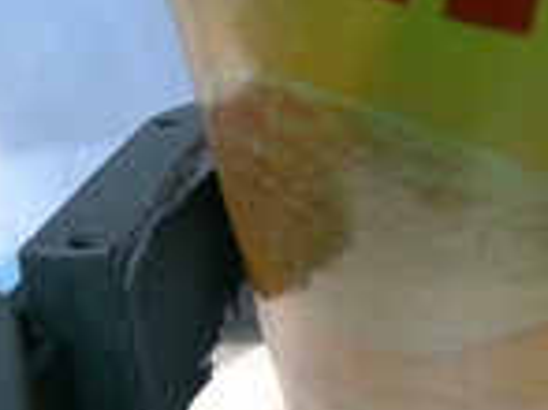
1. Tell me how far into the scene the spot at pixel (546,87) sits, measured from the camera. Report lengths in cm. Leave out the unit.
4.4
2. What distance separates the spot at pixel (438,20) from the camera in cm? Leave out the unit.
4.3
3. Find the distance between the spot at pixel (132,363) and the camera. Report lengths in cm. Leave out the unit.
7.6
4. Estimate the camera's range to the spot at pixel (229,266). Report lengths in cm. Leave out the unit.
9.2
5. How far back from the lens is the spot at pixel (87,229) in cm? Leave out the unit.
7.7
